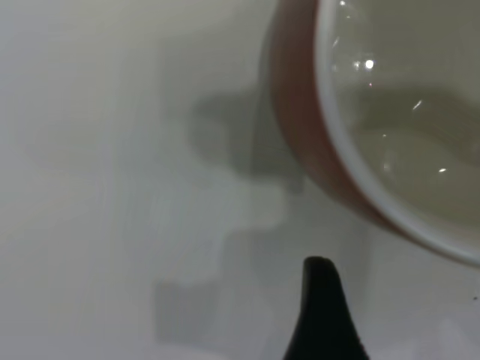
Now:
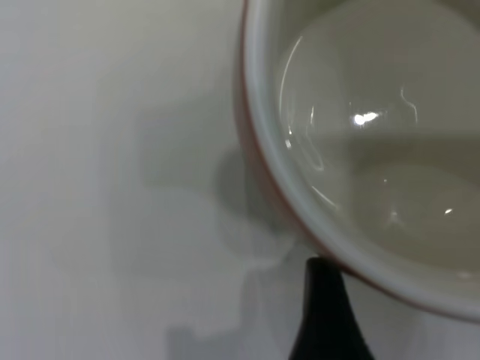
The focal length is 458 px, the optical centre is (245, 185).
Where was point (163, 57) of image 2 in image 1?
out of view
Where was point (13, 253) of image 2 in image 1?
out of view
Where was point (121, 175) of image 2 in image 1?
out of view
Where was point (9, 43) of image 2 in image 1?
out of view
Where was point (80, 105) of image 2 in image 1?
out of view
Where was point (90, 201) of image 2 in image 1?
out of view
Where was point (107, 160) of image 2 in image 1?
out of view
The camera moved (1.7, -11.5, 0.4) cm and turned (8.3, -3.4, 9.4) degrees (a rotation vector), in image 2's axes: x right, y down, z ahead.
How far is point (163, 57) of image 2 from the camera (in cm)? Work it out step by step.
Same point in image 1: out of view, so can't triangulate
Depth ≈ 17.8 cm
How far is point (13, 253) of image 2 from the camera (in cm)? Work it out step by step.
Same point in image 1: out of view, so can't triangulate
Depth ≈ 18.8 cm
